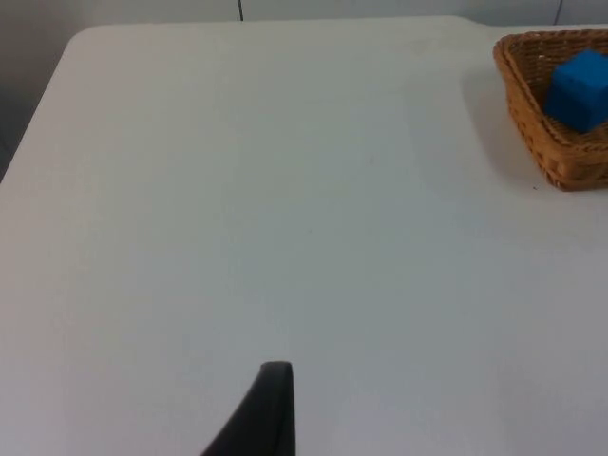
What's the z-distance of the point at (465, 109) from the camera?
Options: 0.615 meters | 0.306 meters
0.615 meters
0.6 meters — is the point at (156, 439) closer than that to the camera?
Options: No | Yes
Yes
Distance from camera to the point at (558, 123) minus distance to the point at (11, 278): what is it?
Options: 0.099 meters | 0.065 meters
0.099 meters
camera to the point at (36, 124) distance pls
Options: 0.200 meters | 0.348 meters | 1.055 meters | 0.606 meters
0.606 meters
